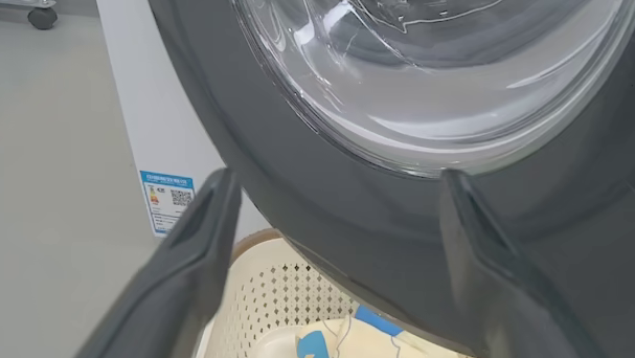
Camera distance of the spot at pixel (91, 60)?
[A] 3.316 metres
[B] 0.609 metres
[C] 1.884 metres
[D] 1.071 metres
D
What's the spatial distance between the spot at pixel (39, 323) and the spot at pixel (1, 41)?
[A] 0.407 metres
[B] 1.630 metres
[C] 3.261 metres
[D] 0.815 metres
D
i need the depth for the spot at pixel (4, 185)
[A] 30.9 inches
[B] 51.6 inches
A
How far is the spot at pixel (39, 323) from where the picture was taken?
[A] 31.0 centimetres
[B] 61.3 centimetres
B
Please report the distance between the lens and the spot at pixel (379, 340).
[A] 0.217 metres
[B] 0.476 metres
B
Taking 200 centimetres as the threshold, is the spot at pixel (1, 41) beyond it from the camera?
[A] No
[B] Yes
A
